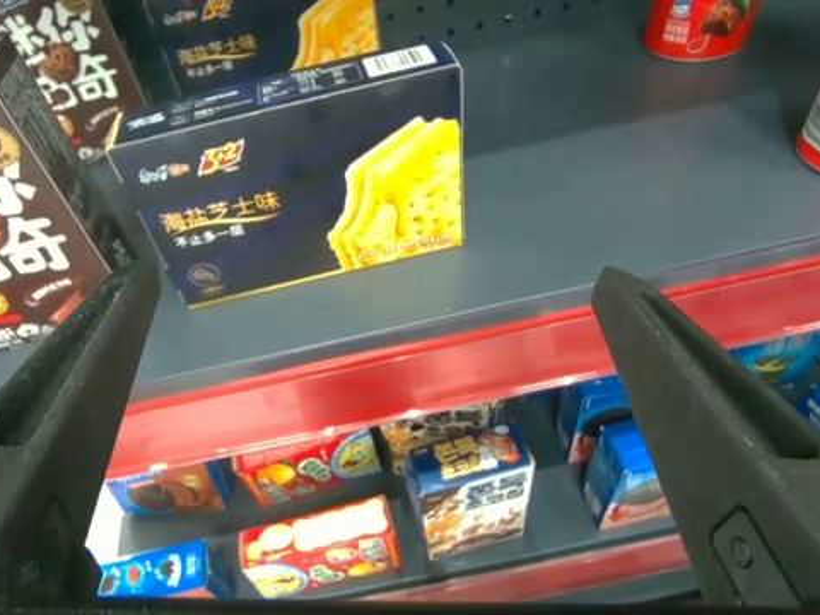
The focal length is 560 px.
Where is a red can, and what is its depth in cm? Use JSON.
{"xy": [697, 28], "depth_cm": 38.2}
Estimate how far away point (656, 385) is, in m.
0.100
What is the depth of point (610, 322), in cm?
11.7
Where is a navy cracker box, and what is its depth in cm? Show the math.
Location: (287, 171)
Endpoints: (137, 213), (460, 139)
Size in the image = sqrt((460 - 137)**2 + (213 - 139)**2) = 331 px
Real size ~ 16.2 cm
Distance = focal length * real size / size in the image = 560 * 16.2 / 331 = 27.4 cm
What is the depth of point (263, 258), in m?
0.304
